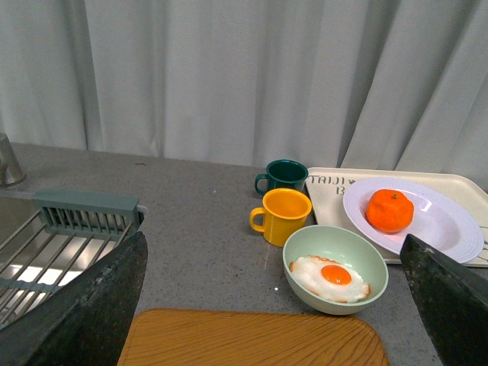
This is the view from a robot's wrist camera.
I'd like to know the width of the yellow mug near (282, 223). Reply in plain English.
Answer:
In reality, the yellow mug near (282, 223) is 9.2 cm wide.
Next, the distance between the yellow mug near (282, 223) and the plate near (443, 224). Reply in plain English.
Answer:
Straight-line distance, the yellow mug near (282, 223) to the plate near (443, 224): 32.1 cm.
